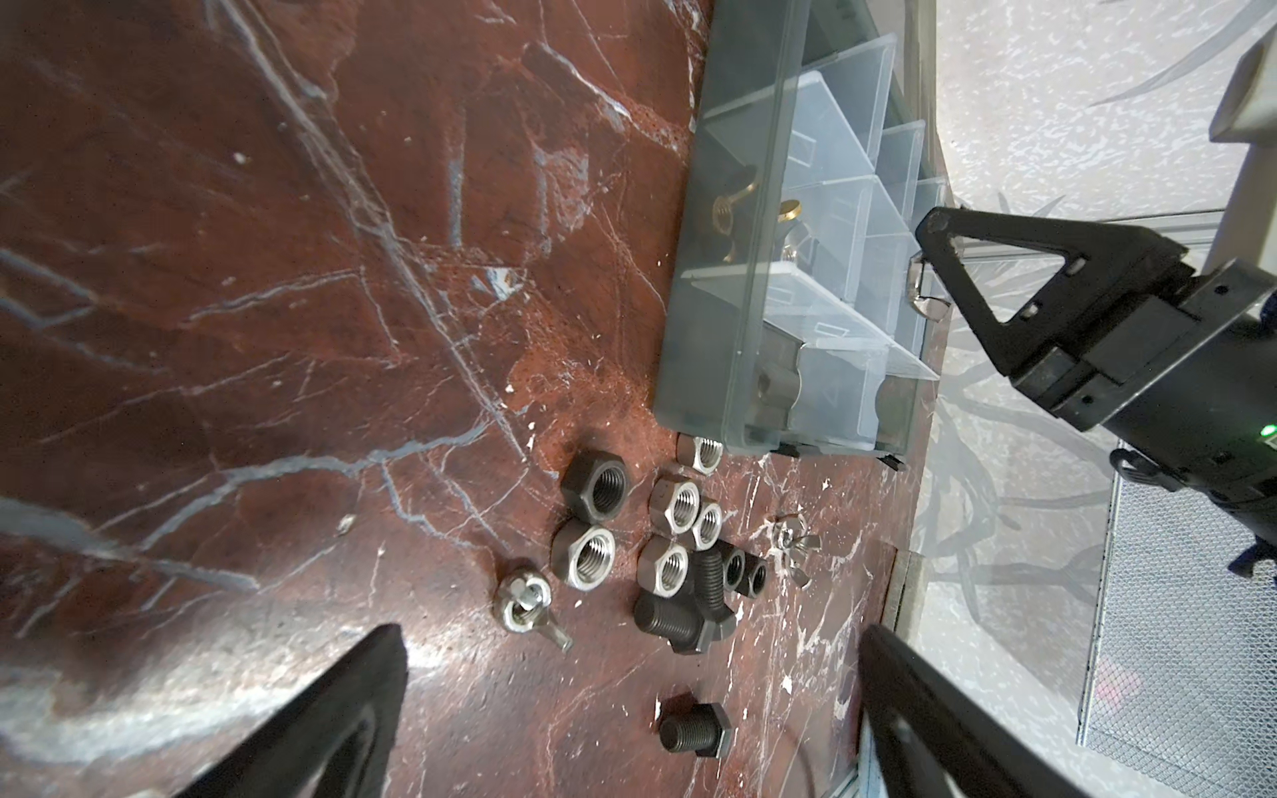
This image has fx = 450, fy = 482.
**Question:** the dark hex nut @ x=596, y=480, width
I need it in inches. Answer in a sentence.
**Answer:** The width across the dark hex nut @ x=596, y=480 works out to 1.0 in.

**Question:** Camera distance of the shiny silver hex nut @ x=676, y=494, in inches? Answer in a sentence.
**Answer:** Looking through the camera, the shiny silver hex nut @ x=676, y=494 is about 8.2 in away.

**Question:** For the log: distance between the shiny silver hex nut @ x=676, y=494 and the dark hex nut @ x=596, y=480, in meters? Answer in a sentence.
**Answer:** The direct distance between the shiny silver hex nut @ x=676, y=494 and the dark hex nut @ x=596, y=480 works out to 0.054 m.

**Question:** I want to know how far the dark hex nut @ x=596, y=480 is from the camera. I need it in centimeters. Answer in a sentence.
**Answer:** From the viewpoint of this photo, the dark hex nut @ x=596, y=480 is 16.8 cm away.

